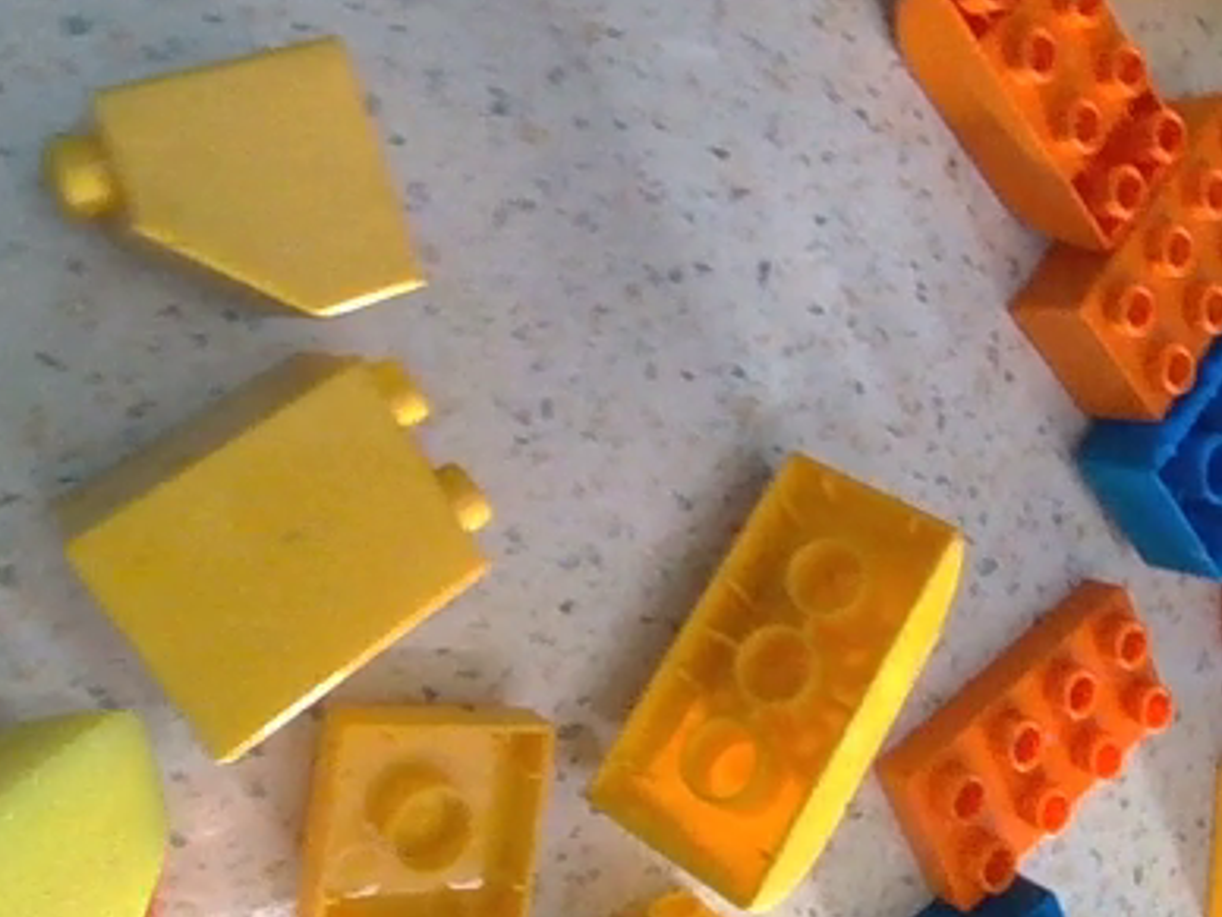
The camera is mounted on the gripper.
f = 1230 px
- Would the gripper, opening to 1 cm, be too small for the yellow lego at (x=288, y=534)? Return JSON.
- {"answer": true}
- Holding the camera still, in which sideways direction must the yellow lego at (x=288, y=534) be moved to be centred in the image? Return JSON.
- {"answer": "right"}
